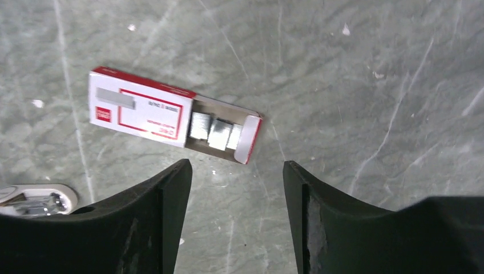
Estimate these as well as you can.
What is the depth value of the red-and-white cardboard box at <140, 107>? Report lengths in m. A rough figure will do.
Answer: 0.17 meters
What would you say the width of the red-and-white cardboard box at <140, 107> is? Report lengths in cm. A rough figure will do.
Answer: 4 centimeters
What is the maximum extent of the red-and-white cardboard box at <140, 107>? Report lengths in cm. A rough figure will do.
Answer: 12 centimeters
